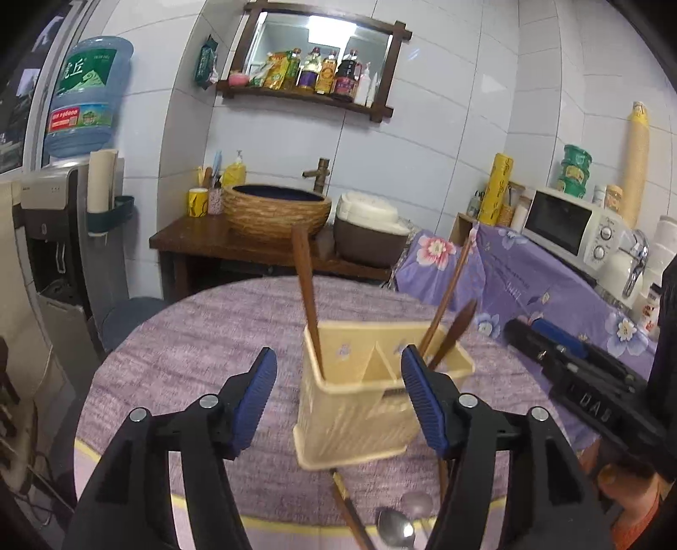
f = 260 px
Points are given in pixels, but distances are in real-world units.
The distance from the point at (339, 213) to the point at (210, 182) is 25 in.
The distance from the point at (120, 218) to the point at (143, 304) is 13 in.
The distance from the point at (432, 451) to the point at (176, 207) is 41 in.
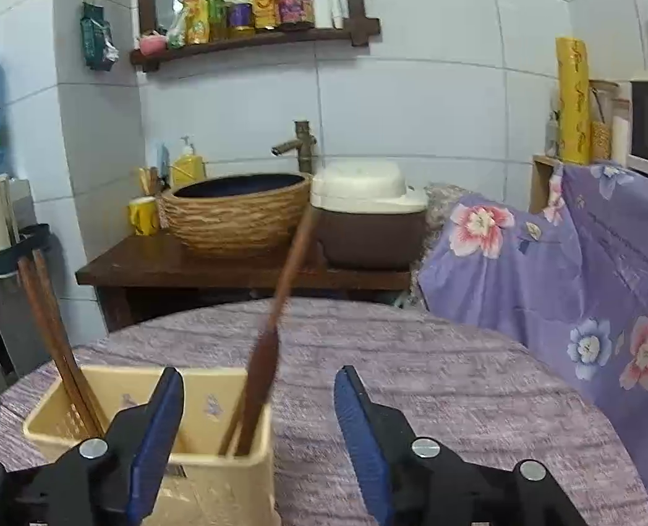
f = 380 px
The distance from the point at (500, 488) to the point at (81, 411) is 10 in.
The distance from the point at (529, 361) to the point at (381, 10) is 40 in.
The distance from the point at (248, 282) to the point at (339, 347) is 13 in.
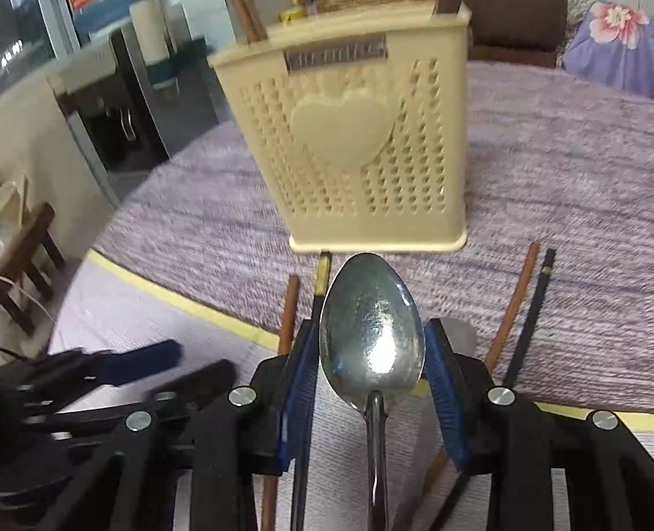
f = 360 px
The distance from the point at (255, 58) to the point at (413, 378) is 7 in.
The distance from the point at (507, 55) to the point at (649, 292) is 24 in.
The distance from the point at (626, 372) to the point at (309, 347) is 7 in.
